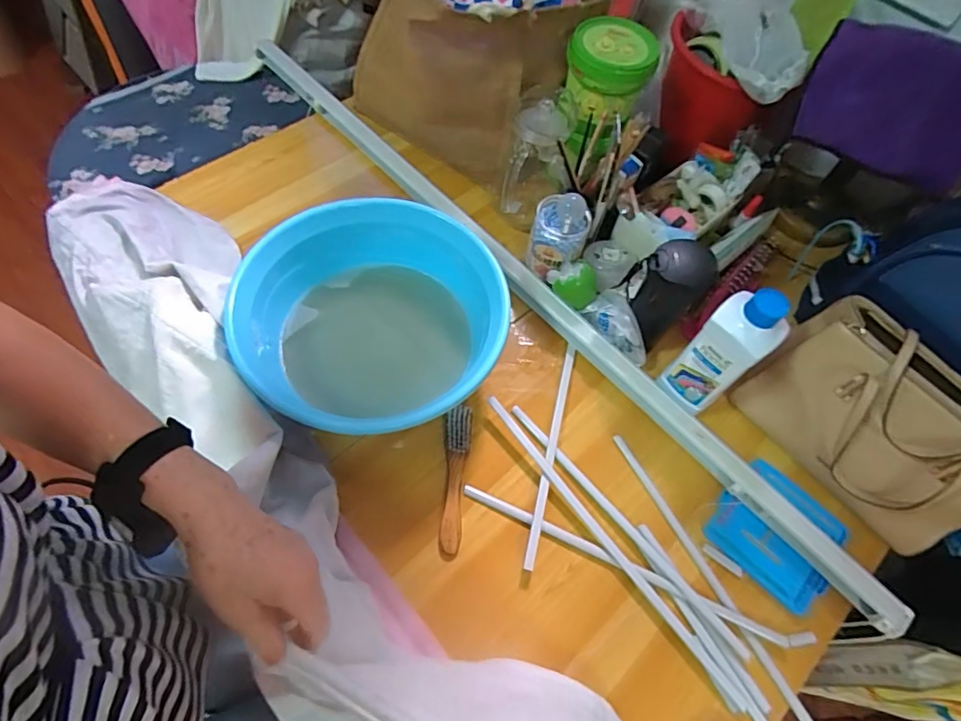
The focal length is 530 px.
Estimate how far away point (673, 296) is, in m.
0.741
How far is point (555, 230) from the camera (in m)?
0.793
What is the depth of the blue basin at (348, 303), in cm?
75.3
